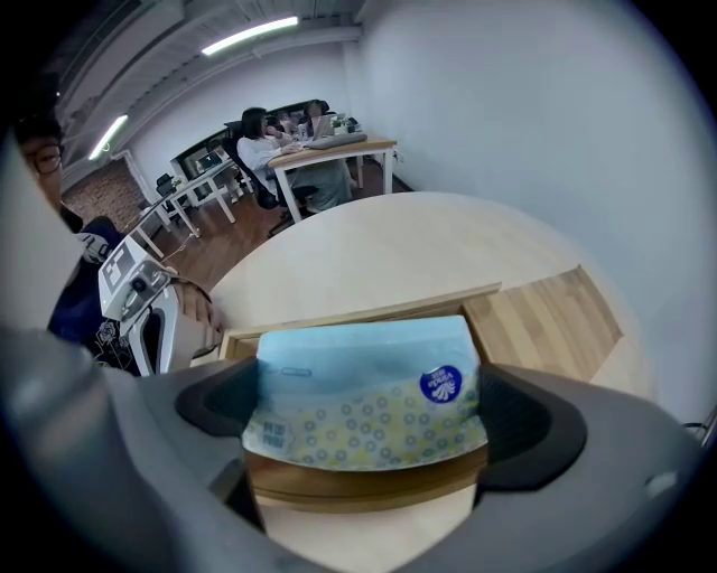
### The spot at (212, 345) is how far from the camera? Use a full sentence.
The estimated depth of the spot at (212, 345) from the camera is 0.156 m.

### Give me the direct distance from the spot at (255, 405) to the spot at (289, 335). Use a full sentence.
Between the spot at (255, 405) and the spot at (289, 335), the distance is 0.043 m.

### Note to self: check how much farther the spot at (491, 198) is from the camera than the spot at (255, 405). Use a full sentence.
Along the optical axis, the spot at (491, 198) lies beyond the spot at (255, 405) by 0.829 m.

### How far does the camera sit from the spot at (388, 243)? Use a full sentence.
The spot at (388, 243) lies at roughly 0.291 m from the camera.

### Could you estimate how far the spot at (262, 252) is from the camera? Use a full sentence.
From the lens, the spot at (262, 252) is about 0.312 m away.

